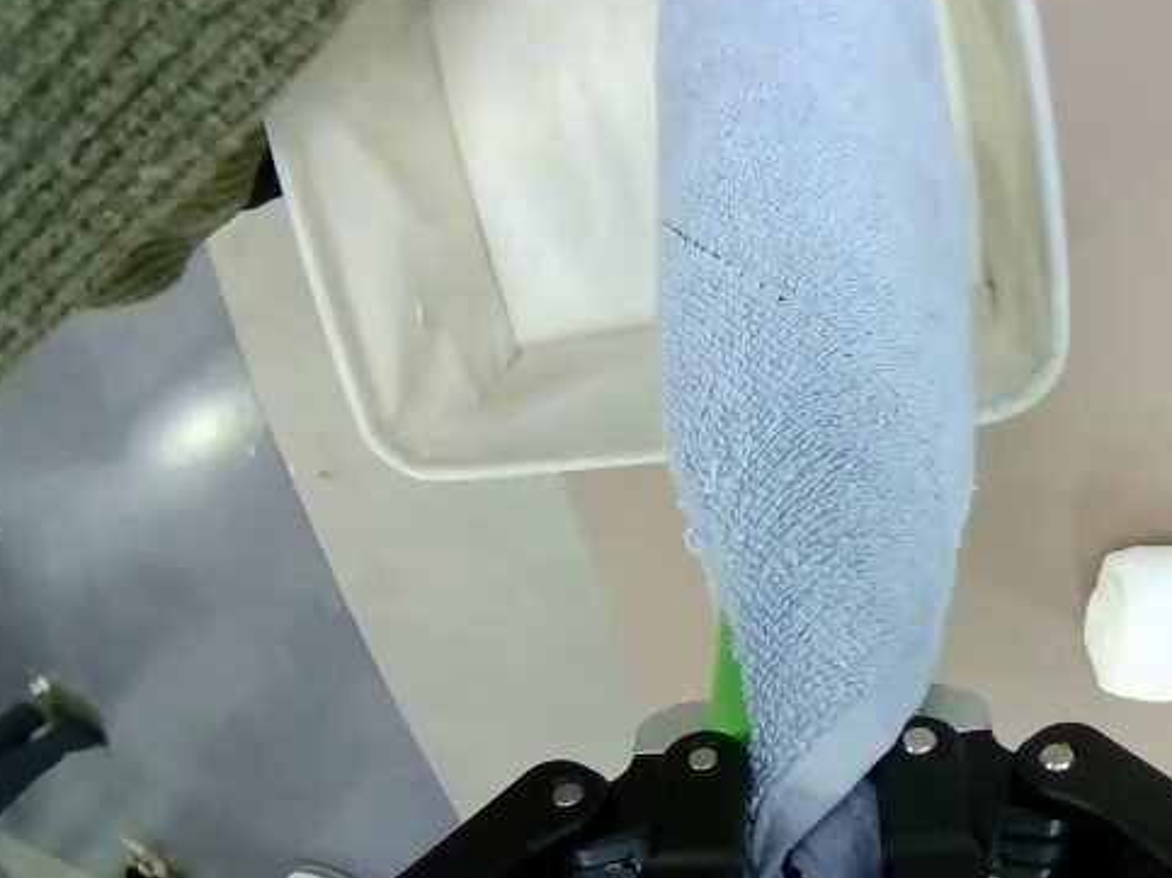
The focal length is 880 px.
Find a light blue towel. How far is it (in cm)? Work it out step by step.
Pixel: (814, 192)
Opposite edges: (666, 383), (970, 379)
Size in the image = √((970 - 666)² + (383 - 379)²) = 304 px
Physical size ≈ 4.8 cm
Depth = focal length · physical size / size in the image = 880 · 4.8 / 304 = 13.9 cm
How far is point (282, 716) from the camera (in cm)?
204.5
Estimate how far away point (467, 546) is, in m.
1.644
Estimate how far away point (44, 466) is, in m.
1.887
